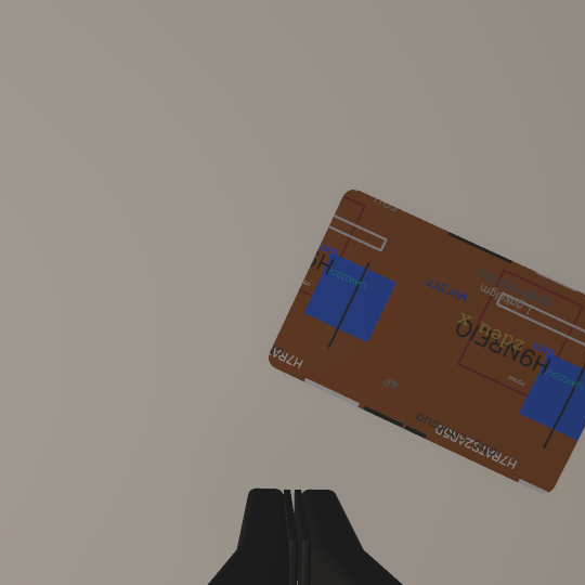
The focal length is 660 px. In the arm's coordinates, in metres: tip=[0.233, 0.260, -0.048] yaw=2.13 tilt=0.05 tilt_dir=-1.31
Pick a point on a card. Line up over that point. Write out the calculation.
Card: pixel (451, 340)
Going straight down, the gripper lands at: (291, 481)
Error right in the image ≈ 0.042 m
Error up in the image ≈ 0.041 m
Image right, in the arm's axes = (cos(yaw), sin(yaw)) = (cos(2.13), sin(2.13)) = (-0.531, 0.848)
Image up, in the arm's axes = (-sin(yaw), cos(yaw)) = (-0.848, -0.531)
Move = error right * image right + error up * image up = 0.042 * (-0.531, 0.848) + 0.041 * (-0.848, -0.531) = (-0.057, 0.014) m
Goal = tip + move = (0.233, 0.260) + (-0.057, 0.014) = (0.176, 0.274) m
Distance to move = sqrt((-0.057)^2 + 0.014^2) = 0.059 m
Lined up already (within 0.02 m)? 0.059 >= 0.02, so no
